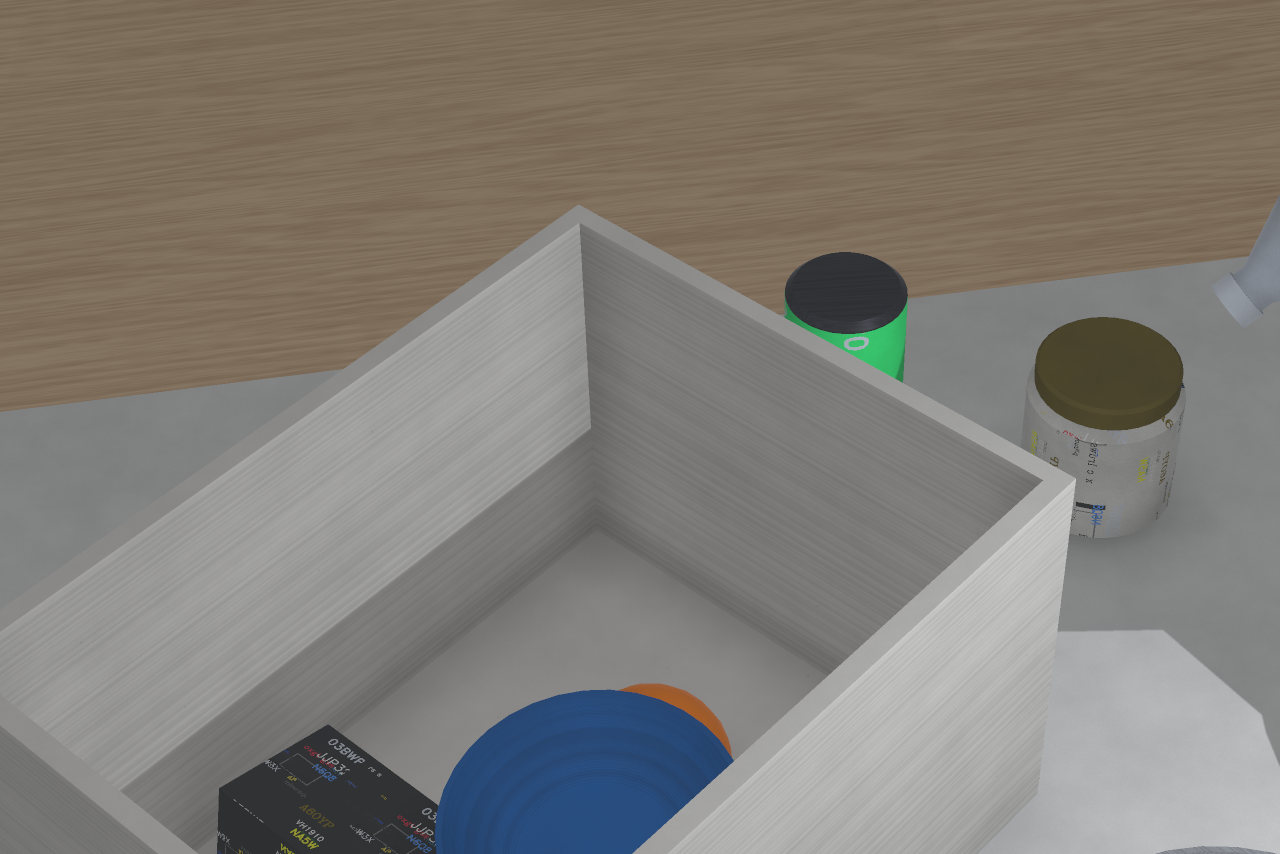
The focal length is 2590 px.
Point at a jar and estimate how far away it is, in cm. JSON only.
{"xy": [1108, 420], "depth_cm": 135.4}
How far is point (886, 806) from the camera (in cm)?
114.7
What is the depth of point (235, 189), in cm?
306.6
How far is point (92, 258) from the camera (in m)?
2.980
